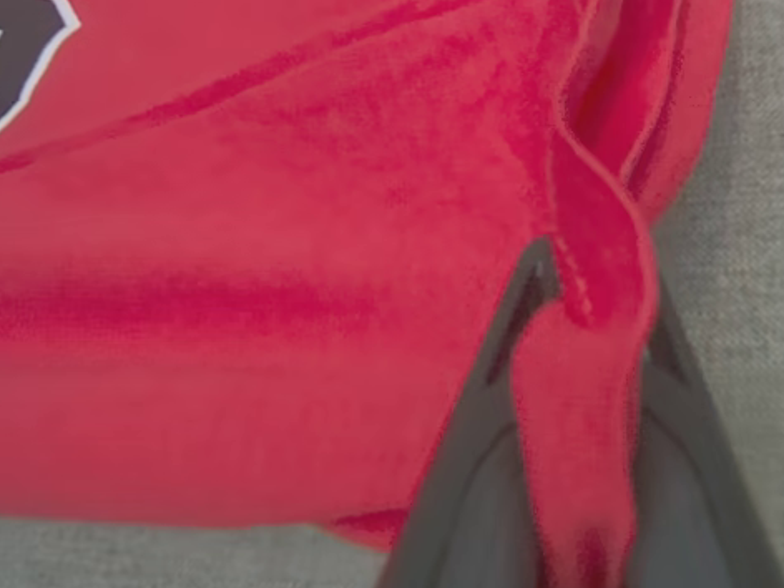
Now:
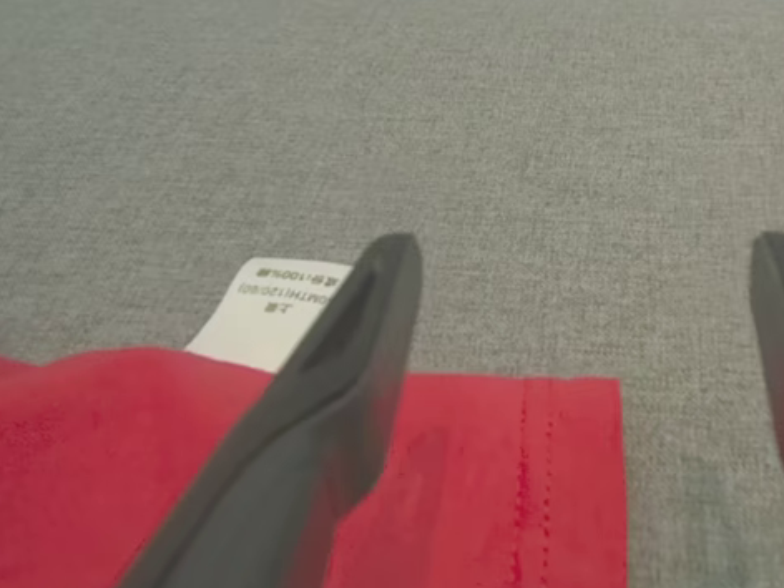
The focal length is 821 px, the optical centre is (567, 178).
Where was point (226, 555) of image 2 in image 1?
on the gripper
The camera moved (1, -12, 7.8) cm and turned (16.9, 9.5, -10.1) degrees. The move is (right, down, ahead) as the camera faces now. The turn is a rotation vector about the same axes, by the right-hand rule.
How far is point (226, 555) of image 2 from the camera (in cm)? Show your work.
Same point in image 1: it moves with the camera, so can't triangulate
Depth by eye ≈ 6.3 cm
